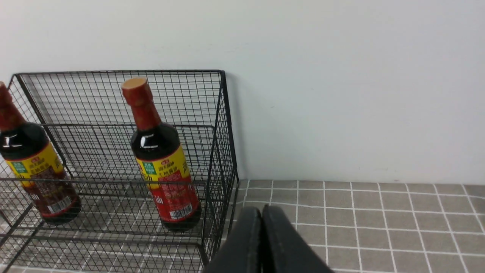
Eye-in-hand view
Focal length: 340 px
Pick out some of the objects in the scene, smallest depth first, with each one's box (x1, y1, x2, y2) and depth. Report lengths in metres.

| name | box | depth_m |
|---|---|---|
| dark sauce bottle | [122, 78, 202, 232] | 0.444 |
| dark sauce bottle | [0, 82, 81, 225] | 0.480 |
| black wire basket | [0, 70, 239, 272] | 0.627 |

